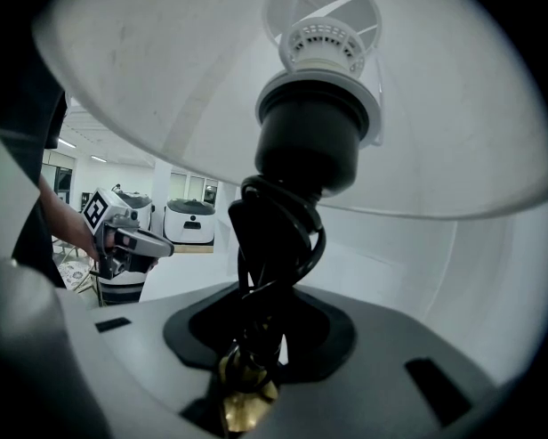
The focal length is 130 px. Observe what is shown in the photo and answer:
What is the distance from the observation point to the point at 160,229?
126.2 cm

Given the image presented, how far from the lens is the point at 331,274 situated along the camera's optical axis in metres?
0.457

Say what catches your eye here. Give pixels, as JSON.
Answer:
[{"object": "black twisted stem", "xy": [276, 236]}]

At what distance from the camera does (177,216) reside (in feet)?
3.428

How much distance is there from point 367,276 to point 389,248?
108mm

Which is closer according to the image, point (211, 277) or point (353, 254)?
point (353, 254)

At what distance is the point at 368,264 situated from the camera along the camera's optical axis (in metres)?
0.358

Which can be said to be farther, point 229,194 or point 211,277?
point 229,194

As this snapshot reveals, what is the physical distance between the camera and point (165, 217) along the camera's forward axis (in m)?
1.069

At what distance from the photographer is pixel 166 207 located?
3.550 feet

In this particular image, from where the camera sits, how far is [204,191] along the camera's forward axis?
4.701m

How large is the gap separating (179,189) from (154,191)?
375.1 cm

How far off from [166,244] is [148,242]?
0.033 m

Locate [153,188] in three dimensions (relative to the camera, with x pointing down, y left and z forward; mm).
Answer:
(-353, 1374, 1199)

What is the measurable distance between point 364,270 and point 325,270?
148 mm

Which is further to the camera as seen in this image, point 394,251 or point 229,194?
point 229,194

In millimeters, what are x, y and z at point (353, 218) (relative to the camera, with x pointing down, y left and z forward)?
(-2, -265, 411)

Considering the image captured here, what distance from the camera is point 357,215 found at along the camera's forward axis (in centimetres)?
40.2
